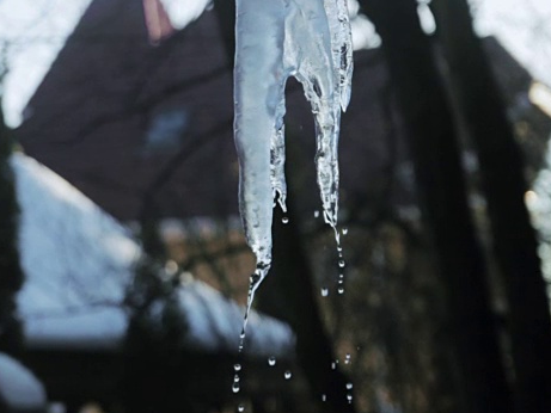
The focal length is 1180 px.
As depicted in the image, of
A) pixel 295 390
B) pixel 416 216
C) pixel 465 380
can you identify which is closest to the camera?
pixel 465 380

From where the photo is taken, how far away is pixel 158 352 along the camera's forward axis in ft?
19.5

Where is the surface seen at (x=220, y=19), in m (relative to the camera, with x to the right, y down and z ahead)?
(-0.19, -0.63, 3.96)

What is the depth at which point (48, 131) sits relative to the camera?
5958 mm

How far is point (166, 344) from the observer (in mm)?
5900

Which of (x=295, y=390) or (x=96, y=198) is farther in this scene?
(x=96, y=198)

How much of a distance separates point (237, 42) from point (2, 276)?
4.63 meters

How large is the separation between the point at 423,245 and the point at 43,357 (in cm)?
202

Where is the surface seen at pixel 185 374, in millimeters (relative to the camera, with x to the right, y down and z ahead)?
(-462, 865, 6044)

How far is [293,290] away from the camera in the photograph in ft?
14.9

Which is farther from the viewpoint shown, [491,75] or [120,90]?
[120,90]

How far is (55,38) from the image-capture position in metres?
4.83

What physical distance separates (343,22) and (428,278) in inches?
200

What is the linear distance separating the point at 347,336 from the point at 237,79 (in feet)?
17.0

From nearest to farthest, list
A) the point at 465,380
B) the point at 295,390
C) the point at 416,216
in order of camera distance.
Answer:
the point at 465,380 < the point at 295,390 < the point at 416,216

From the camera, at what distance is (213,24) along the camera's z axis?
551 cm

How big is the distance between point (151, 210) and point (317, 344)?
1729 millimetres

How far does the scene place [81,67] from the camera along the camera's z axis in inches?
232

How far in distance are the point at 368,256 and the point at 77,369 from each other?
1759mm

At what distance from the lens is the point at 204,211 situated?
6.51 meters

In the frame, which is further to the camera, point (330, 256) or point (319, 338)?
point (330, 256)

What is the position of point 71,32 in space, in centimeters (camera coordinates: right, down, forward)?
(-87, -74, 496)

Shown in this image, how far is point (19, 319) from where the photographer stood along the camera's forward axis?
18.9ft
